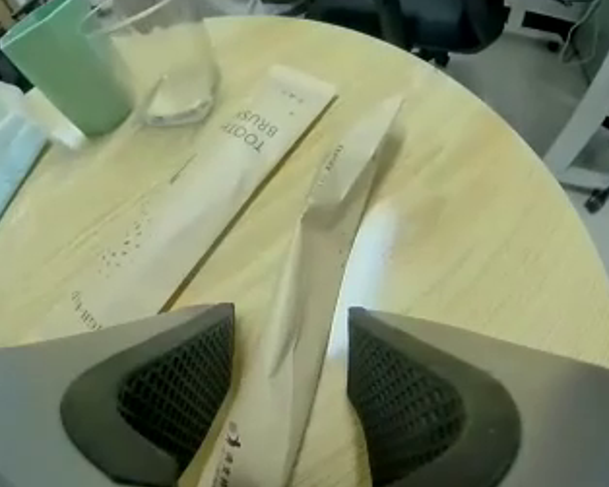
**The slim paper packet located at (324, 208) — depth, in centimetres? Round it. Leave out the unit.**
15

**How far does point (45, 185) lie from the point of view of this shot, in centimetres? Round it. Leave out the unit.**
19

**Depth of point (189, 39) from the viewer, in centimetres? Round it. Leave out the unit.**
16

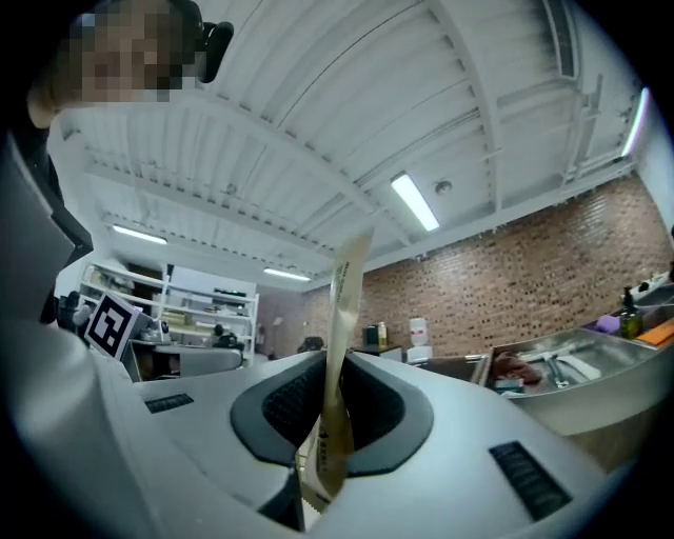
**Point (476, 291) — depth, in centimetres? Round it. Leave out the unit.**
225

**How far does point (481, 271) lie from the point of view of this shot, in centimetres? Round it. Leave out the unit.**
224

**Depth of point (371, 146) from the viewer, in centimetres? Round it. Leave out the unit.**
163

